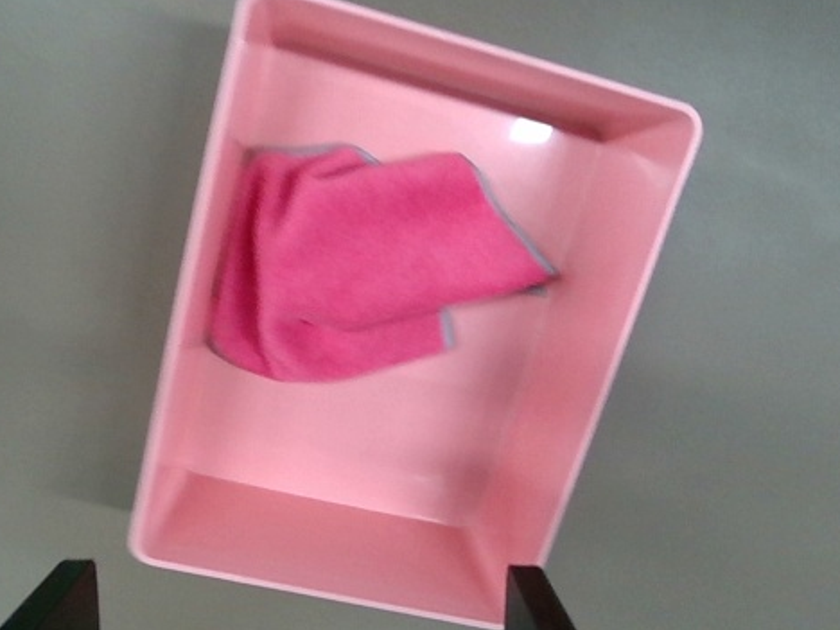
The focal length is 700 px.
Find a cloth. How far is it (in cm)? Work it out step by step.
Position in the image: (359, 262)
Endpoints: (382, 164), (382, 368)
Apparent size = 368 - 164 = 204 px
Real size: about 13.5 cm
Distance = focal length * real size / apparent size = 700 * 13.5 / 204 = 46.3 cm
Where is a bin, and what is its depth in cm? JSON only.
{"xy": [593, 361], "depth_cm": 40.9}
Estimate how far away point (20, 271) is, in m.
0.45
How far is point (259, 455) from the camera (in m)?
0.49
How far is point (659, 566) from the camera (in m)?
0.54
